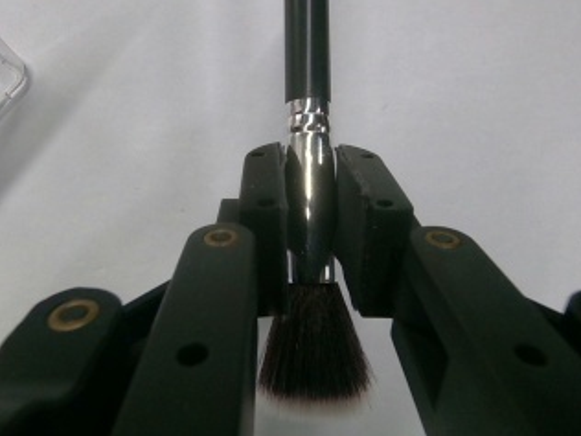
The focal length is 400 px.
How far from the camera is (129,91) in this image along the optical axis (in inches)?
5.76

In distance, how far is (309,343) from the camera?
94 millimetres

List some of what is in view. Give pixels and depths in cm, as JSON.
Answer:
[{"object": "makeup brush", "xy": [307, 80], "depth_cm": 10.1}]

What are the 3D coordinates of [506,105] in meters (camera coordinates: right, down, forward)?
(0.089, -0.046, 0.165)

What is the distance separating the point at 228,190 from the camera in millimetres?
145

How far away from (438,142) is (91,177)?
131 mm

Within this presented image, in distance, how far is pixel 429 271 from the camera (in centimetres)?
7.0

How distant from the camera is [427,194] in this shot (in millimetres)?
154

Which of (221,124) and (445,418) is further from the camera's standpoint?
(221,124)

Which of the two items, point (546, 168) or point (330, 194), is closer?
point (330, 194)

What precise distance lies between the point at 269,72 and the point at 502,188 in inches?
4.04

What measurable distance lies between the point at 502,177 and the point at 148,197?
13.6 cm

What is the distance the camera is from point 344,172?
3.88 inches

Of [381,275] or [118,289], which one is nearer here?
[381,275]

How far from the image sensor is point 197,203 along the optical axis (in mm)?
142

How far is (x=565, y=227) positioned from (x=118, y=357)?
0.168m

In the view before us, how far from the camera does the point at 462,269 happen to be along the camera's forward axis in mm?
70

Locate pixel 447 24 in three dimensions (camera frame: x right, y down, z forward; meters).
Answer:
(0.067, -0.082, 0.169)
